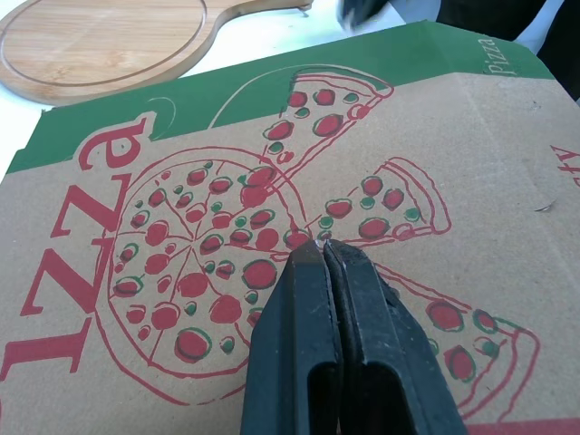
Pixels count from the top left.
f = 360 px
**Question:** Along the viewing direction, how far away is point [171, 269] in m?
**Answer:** Looks like 0.119 m.

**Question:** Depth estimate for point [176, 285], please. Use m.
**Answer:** Around 0.115 m.

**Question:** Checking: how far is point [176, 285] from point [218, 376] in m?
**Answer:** Estimated: 0.034 m.

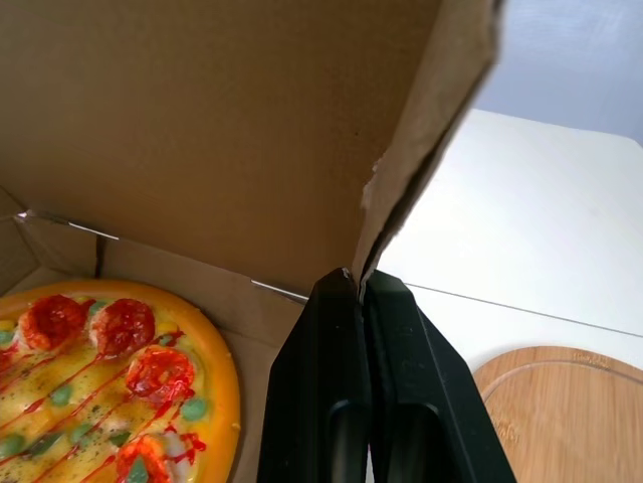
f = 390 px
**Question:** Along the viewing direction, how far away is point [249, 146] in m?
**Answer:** Looks like 0.113 m.

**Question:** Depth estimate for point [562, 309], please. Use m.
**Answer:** Around 0.279 m.

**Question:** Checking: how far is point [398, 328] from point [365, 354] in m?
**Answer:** Estimated: 0.008 m.

